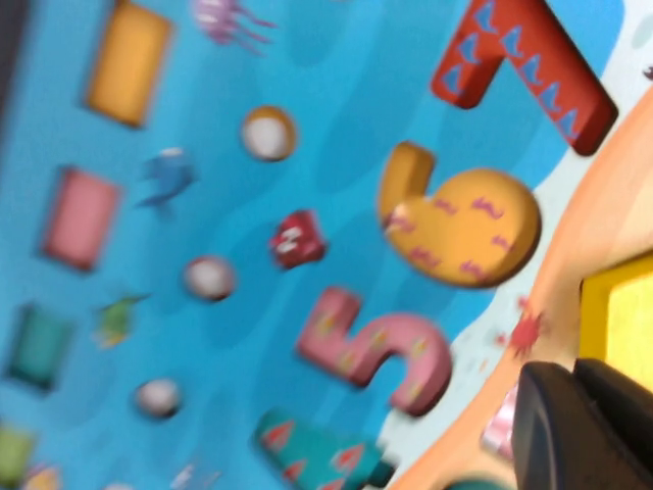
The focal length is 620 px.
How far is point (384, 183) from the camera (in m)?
0.143
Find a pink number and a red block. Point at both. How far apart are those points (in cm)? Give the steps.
Pink number: pixel (406, 336), depth: about 15.4 cm
Red block: pixel (298, 244), depth: about 14.9 cm
Offset in the image plane: about 3.5 cm
Depth offset = 15.4 - 14.9 = 0.5 cm
Straight-line distance = sqrt(offset in the image plane^2 + depth offset^2) = sqrt(3.5^2 + 0.5^2) = 3.5 cm
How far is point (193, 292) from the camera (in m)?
0.155
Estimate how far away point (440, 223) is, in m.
0.145
